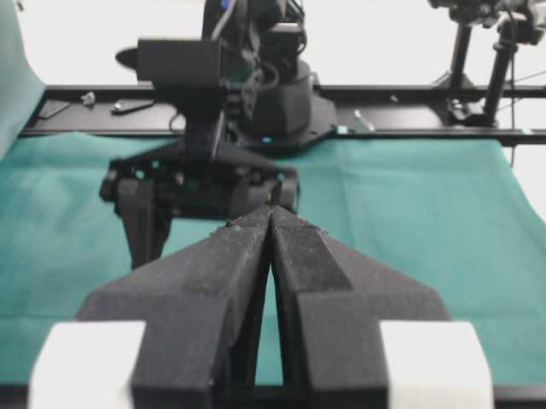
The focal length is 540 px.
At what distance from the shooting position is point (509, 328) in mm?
463

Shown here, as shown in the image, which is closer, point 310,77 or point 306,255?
point 306,255

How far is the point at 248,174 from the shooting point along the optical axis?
360 mm

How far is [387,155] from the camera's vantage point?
0.676 meters

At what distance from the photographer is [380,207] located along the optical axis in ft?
1.939

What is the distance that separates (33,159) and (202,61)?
0.399 metres

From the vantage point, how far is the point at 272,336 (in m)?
0.446

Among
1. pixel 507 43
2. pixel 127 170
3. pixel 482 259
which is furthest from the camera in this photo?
pixel 507 43

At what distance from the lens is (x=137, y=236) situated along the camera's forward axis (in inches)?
13.88

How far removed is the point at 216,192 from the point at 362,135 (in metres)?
0.390

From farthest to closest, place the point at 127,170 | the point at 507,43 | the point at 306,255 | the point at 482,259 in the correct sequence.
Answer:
the point at 507,43, the point at 482,259, the point at 127,170, the point at 306,255

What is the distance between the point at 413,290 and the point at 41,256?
20.54 inches

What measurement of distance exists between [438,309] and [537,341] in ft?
1.521

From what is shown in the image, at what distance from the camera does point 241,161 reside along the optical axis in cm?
36.3

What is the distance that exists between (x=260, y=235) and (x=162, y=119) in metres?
0.690

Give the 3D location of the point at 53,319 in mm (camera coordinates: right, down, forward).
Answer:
(-178, 101, 460)

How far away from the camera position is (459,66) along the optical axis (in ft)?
2.671

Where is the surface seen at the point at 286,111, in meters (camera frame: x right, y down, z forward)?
(0.029, -0.113, 0.679)

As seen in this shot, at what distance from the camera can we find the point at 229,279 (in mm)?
62

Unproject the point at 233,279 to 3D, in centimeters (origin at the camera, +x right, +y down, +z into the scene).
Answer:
(-0.3, 0.9, 6.3)

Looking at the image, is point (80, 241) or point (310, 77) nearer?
point (80, 241)

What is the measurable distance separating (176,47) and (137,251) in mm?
133

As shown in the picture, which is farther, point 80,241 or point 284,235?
point 80,241
